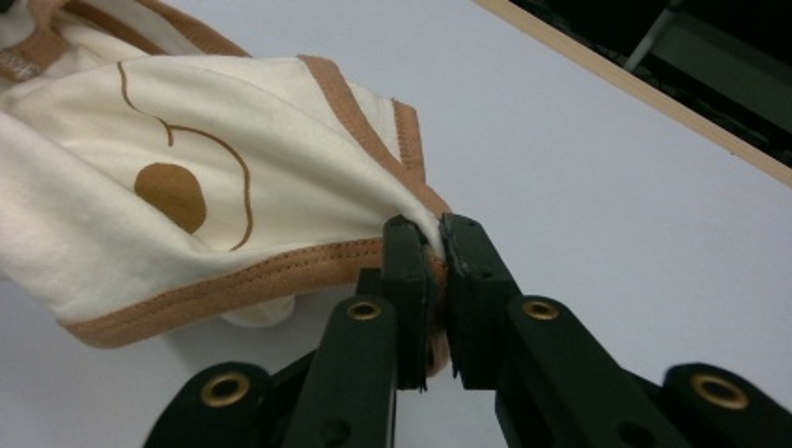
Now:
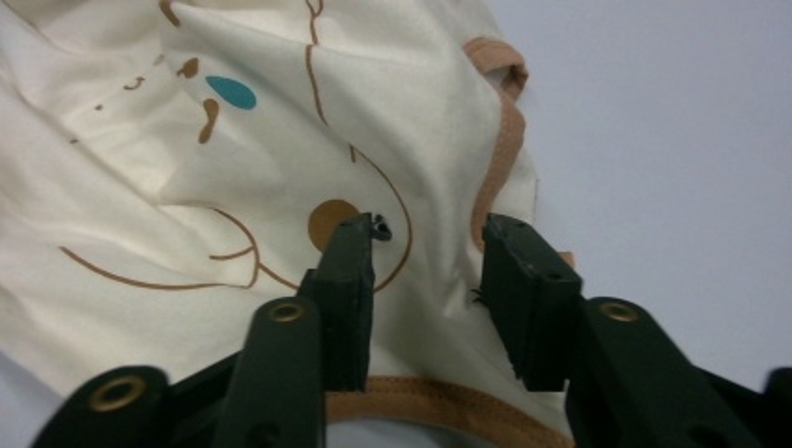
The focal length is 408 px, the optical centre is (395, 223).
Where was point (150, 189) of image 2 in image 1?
hidden
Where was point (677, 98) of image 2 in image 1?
[611, 218]
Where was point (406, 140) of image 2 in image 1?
hidden
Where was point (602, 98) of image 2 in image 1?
[552, 218]
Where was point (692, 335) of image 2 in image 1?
hidden
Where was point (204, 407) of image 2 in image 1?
on the gripper
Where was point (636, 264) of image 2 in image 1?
hidden
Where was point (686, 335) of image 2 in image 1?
hidden
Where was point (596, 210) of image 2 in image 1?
hidden
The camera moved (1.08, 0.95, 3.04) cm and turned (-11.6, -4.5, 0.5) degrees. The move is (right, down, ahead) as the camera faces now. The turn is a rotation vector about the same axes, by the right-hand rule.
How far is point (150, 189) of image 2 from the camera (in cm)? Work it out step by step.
Match in image 1: hidden, so can't triangulate
Depth by eye ≈ 13.1 cm
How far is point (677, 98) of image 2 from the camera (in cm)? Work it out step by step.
Match in image 1: (611, 218)
Lens distortion: small
Corrected for the turn = (611, 218) rotated by (11.6, 4.5, -0.5) degrees = (660, 130)
Shift in y = 130 - 98 = 32 px
Pixels from centre = 130 - 223 = -93 px
Depth = (focal length × move down - pixels from centre × move ahead) / shift = (408 × 0.95 - (-93) × 3.04) / 32 = (387.6 - (-282.72)) / 32 = 670.32 / 32 = 20.9 cm
